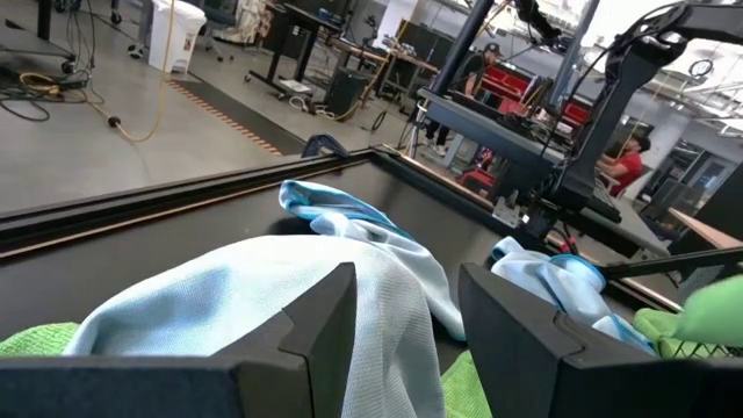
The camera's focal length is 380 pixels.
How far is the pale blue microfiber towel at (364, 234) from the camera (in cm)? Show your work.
Real span: about 22.0 cm
Endpoints: (295, 181), (451, 301)
Span in pixels = sqrt((451 - 295)^2 + (301 - 181)^2) = 197 px
Distance from the camera = focal length * real span / span in pixels = 380 * 22.0 / 197 = 42.4 cm
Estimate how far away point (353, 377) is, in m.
0.13
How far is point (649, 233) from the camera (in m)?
1.05
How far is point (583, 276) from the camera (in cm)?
54.9
